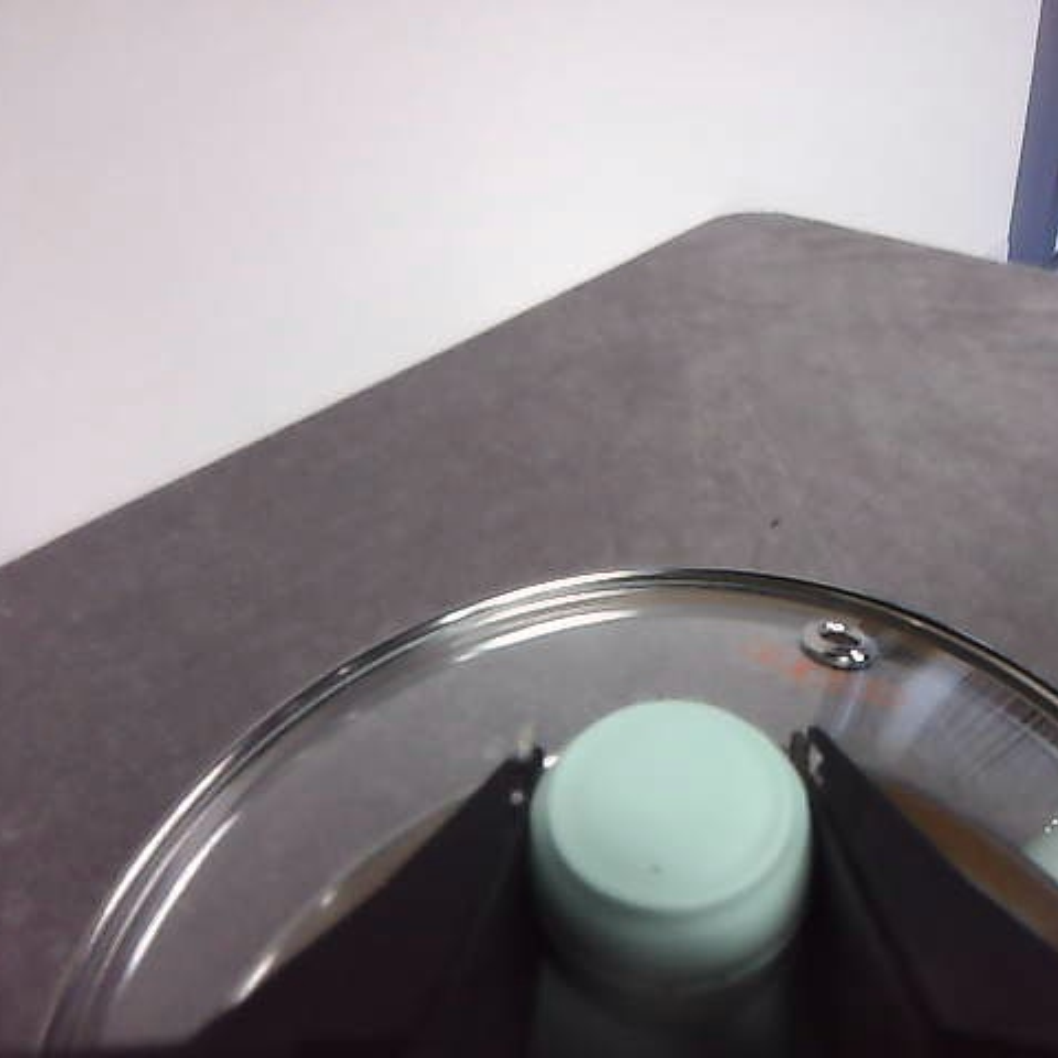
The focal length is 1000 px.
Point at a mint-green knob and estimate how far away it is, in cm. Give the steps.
Position in the image: (671, 825)
Edges: (670, 702), (670, 990)
Size in the image = 990 - 702 = 288 px
Real size ≈ 3.0 cm
Distance from the camera = focal length · real size / size in the image = 1000 · 3.0 / 288 = 10.4 cm
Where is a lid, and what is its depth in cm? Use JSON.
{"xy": [338, 783], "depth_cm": 15.6}
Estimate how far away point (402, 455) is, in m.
0.573
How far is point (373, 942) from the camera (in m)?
0.079
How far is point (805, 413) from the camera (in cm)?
59.5
